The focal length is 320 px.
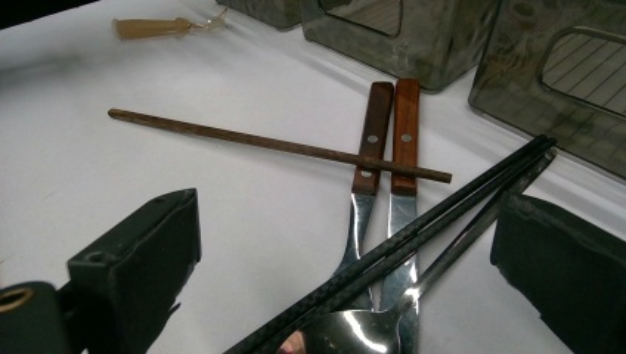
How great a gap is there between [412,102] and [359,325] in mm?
142

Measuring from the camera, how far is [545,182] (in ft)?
0.539

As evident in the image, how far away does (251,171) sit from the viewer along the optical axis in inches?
7.62

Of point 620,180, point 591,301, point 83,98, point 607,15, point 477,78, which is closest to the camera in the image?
point 591,301

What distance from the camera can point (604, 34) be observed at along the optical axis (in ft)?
0.439

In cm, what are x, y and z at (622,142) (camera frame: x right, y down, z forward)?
(14.5, -1.6, 14.9)

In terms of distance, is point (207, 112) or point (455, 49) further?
point (207, 112)

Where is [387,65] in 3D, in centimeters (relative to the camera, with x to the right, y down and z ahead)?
(5.6, -8.3, 23.8)

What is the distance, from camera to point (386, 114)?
201 millimetres

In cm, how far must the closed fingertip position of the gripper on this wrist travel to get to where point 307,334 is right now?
5.0

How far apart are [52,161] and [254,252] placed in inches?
6.98

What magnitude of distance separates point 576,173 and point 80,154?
0.309 m

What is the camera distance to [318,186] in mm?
179

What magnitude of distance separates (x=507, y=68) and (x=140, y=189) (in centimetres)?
22.2

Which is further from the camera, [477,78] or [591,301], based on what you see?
[477,78]

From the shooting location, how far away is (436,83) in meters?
0.217

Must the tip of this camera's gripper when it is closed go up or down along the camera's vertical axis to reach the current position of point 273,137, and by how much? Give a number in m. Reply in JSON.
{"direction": "up", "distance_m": 0.032}

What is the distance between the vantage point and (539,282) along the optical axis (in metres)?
0.071

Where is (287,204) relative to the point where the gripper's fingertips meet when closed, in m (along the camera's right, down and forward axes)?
(-0.023, 0.008, 0.061)

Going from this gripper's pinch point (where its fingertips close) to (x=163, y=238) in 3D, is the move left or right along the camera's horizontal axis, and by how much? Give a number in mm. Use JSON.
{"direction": "left", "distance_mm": 41}

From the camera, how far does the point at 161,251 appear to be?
0.069 m

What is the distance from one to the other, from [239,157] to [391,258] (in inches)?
4.47

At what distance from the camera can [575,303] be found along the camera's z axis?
0.064 metres

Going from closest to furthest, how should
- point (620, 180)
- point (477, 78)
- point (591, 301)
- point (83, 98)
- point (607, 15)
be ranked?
point (591, 301) < point (607, 15) < point (620, 180) < point (477, 78) < point (83, 98)

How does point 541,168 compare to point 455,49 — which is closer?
point 541,168

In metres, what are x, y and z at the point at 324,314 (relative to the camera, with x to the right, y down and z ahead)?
(0.005, 0.054, 0.126)
